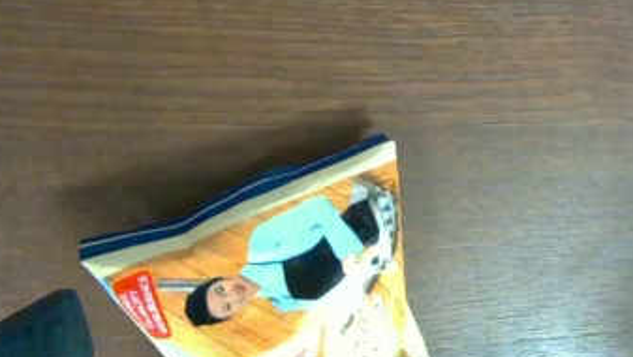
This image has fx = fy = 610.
Q1. Left of the end effector or right of it, where's the bag at pixel (256, 284)? Format: JSON
A1. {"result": "left"}

Q2. What's the approach distance from the fingertips to the bag at pixel (256, 284)? In mm, please. A rough figure will do. Format: JSON
A2. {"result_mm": 117}

